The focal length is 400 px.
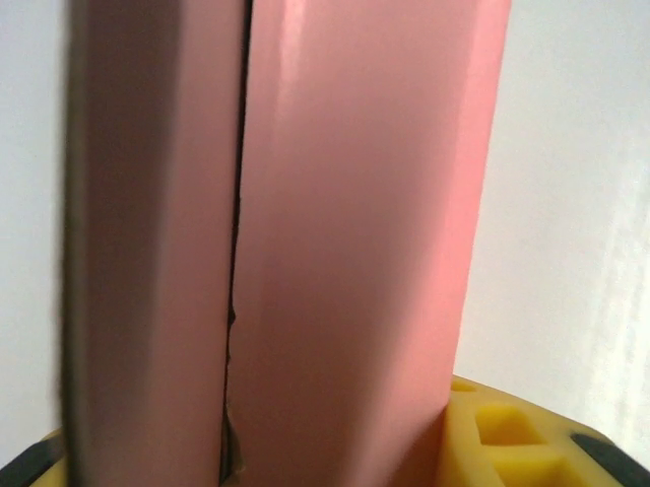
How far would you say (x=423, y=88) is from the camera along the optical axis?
0.064 metres

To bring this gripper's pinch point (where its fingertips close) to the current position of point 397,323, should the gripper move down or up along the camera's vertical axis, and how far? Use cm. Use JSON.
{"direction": "up", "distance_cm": 2.1}

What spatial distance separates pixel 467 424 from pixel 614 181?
0.180 metres

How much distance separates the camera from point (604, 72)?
198 millimetres

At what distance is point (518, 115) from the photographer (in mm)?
207

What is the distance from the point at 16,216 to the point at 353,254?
0.324m

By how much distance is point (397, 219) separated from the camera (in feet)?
0.215

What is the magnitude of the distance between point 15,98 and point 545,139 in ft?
1.237

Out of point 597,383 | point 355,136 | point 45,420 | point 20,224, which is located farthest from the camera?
point 20,224

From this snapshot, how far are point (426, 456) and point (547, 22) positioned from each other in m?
0.233

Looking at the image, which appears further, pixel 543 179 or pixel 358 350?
pixel 543 179

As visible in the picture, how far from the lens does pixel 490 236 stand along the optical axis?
0.202m

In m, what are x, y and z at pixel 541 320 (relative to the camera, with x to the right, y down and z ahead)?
(0.106, 0.037, 0.189)

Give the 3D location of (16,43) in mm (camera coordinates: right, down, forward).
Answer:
(-247, -163, 320)

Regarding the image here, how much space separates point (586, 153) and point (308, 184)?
18.9 centimetres

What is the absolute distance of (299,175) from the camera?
0.065 m

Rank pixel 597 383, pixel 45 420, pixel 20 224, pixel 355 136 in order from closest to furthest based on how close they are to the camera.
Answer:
pixel 355 136
pixel 597 383
pixel 45 420
pixel 20 224

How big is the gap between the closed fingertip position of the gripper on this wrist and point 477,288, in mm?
133

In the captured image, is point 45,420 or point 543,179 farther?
point 45,420

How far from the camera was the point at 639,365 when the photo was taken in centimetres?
17.7

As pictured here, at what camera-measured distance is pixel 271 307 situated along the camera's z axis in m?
0.068

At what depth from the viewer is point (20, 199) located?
0.294 metres

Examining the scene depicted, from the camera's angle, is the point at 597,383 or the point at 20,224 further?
the point at 20,224

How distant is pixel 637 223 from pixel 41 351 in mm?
359

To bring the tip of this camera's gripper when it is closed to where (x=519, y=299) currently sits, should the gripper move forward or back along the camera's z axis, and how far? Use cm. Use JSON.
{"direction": "forward", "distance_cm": 10.1}

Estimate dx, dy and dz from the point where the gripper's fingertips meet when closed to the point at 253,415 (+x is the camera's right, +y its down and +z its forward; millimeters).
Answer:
(-14, -4, -23)

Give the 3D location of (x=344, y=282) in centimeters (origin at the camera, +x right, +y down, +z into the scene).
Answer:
(0.4, 0.7, 6.7)
